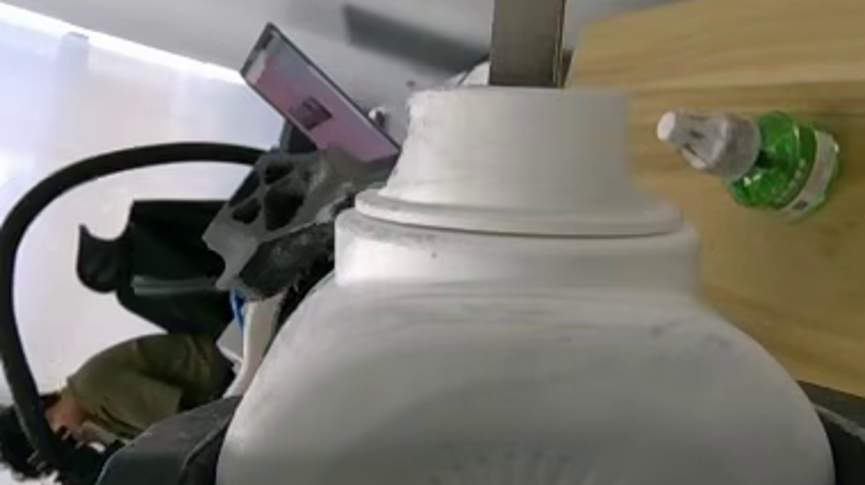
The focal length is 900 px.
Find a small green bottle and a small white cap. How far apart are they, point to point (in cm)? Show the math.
Small green bottle: pixel (777, 162), depth ≈ 39.2 cm
Small white cap: pixel (715, 142), depth ≈ 37.9 cm
Difference across the image ≈ 3.2 cm
Depth difference = 39.2 − 37.9 = 1.3 cm
Distance = √(difference across the image² + depth difference²) = √(3.2² + 1.3²) = 3.5 cm
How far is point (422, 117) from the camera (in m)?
0.086
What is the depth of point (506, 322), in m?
0.075
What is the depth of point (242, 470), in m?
0.076
